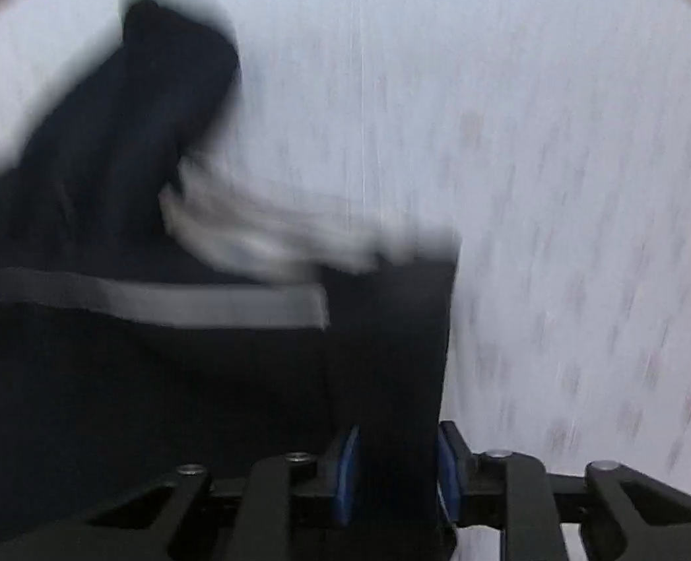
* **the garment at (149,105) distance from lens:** 38cm
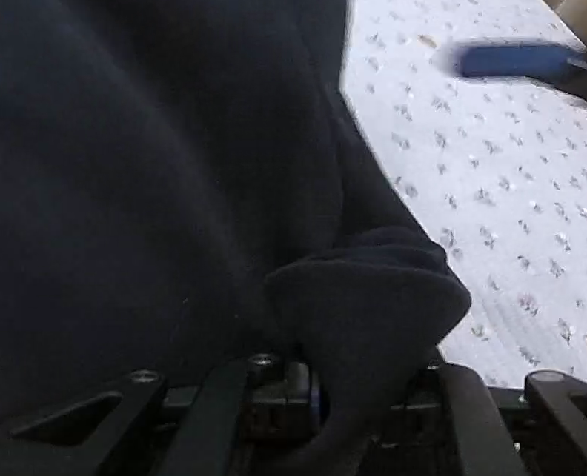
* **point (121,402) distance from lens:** 9cm
